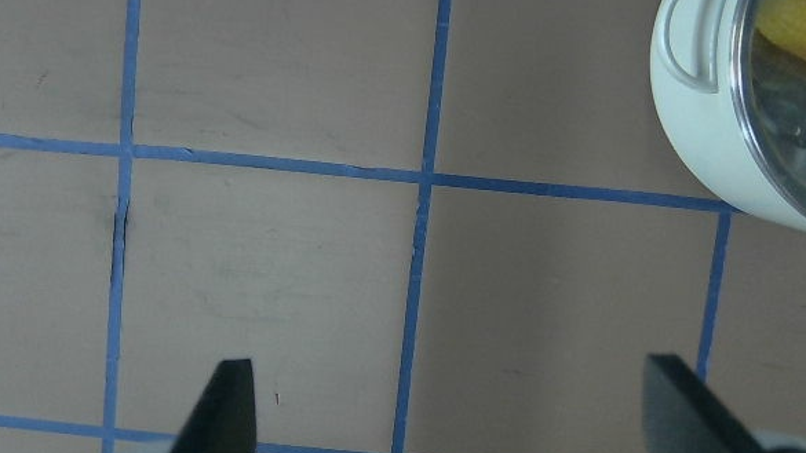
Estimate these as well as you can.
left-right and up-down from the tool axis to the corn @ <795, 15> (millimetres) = 246 to the right; 112 up
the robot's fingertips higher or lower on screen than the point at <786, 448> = higher
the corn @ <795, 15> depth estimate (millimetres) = 409
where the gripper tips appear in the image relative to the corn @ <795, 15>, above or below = below
